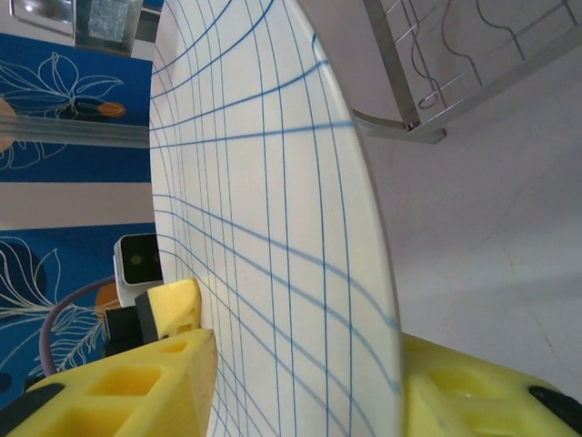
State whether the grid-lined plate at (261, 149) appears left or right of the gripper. left
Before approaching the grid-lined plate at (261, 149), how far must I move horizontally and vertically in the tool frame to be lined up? left by 1.1 cm, up by 3.8 cm
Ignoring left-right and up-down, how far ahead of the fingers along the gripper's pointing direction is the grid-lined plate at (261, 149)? 5.0 cm
